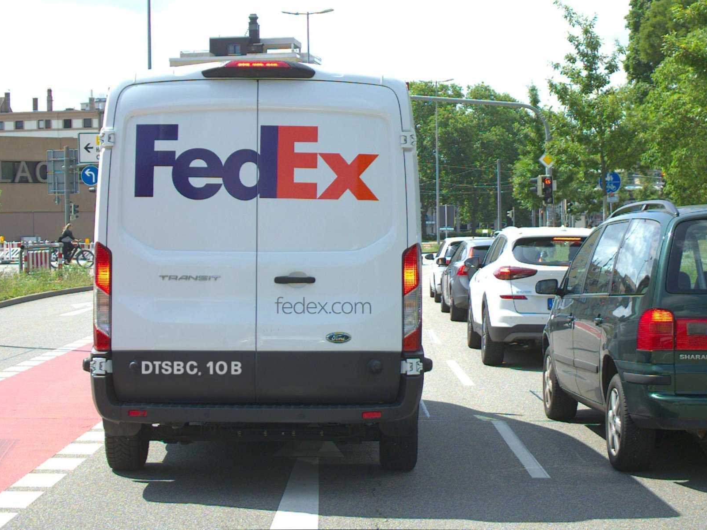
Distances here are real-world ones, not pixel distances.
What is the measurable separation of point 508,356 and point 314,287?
9.39 meters

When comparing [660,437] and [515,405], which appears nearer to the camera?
[660,437]

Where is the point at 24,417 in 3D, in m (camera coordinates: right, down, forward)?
(-2.78, 1.28, 12.78)

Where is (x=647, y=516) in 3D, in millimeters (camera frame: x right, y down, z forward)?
(1642, 1395, 8470)

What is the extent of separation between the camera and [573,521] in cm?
831

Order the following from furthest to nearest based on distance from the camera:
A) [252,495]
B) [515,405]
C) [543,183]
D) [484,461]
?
1. [543,183]
2. [515,405]
3. [484,461]
4. [252,495]

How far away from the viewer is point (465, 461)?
10.5 m

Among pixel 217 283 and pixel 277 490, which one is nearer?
pixel 217 283

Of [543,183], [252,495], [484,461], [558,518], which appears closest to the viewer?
[558,518]

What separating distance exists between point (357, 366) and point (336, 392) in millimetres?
190

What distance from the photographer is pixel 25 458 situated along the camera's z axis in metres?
10.4

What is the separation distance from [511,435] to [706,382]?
2.92 metres

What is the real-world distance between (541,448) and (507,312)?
6332 millimetres

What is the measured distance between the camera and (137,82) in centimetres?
879

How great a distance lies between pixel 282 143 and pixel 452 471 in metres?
2.65

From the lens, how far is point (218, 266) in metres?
8.67

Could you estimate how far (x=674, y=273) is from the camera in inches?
361

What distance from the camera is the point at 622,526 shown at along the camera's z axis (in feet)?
27.1

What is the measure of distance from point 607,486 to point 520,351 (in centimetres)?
850

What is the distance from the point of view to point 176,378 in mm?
8676

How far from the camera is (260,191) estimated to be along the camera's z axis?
28.6 feet

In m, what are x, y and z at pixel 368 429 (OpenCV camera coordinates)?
(0.08, 0.93, 8.65)

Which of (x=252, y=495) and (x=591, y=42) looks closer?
(x=252, y=495)
